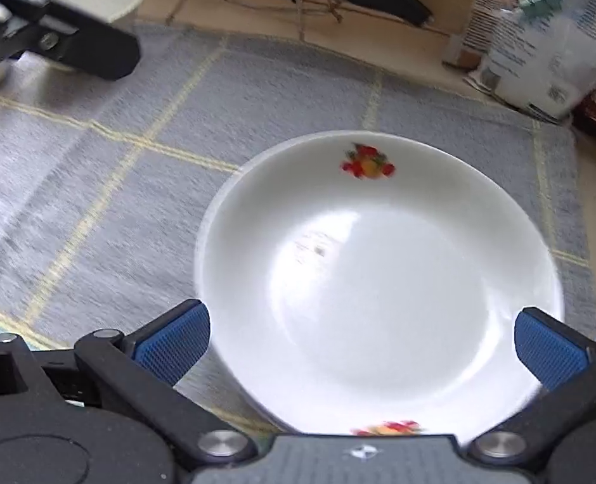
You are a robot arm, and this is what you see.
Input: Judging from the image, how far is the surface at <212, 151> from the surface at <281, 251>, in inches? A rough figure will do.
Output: approximately 4 in
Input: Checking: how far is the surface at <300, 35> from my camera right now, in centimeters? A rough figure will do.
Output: approximately 42 cm
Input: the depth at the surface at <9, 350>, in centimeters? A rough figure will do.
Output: approximately 8 cm
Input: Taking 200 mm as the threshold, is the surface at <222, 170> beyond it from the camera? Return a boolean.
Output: true
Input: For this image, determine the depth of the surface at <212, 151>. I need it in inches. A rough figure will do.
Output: approximately 13 in
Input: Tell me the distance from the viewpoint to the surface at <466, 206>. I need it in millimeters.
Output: approximately 267 mm
